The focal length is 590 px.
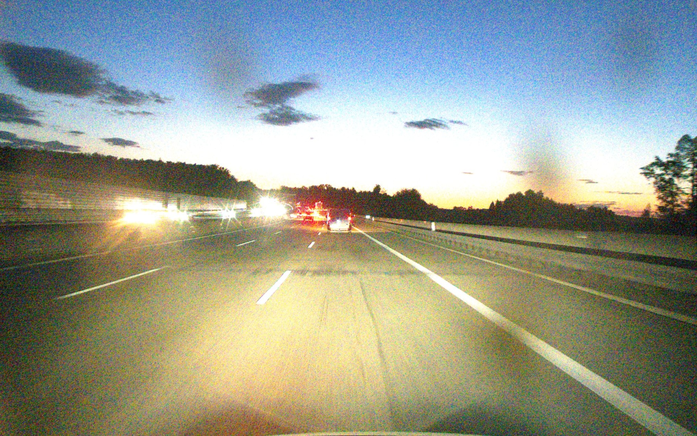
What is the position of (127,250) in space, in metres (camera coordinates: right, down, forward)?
(-8.99, 1.37, 23.24)

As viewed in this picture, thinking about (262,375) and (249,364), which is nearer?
(262,375)

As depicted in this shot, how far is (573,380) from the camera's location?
18.5 feet

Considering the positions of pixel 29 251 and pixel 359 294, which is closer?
pixel 359 294

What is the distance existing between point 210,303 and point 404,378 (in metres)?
5.57

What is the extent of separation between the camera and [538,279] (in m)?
15.3

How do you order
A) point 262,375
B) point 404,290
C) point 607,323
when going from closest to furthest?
point 262,375, point 607,323, point 404,290

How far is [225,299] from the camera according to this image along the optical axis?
421 inches

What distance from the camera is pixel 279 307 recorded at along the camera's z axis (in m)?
9.91

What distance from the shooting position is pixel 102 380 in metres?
5.41

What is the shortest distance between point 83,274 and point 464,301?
9.35m

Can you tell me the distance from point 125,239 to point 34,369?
22208 millimetres

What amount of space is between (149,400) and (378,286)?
8.57m

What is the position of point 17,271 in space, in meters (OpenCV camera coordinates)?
(-8.59, 1.38, 14.93)

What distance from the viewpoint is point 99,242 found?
23810 millimetres

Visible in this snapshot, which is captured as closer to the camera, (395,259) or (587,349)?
(587,349)

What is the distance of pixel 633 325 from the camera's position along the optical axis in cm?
884

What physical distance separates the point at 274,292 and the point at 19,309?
4515 mm

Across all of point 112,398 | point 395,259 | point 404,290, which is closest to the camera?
point 112,398

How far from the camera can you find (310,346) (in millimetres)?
6983

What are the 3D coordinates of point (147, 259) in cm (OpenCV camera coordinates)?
(-677, 141, 1919)

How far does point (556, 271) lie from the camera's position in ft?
54.0

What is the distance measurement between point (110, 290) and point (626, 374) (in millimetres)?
9419
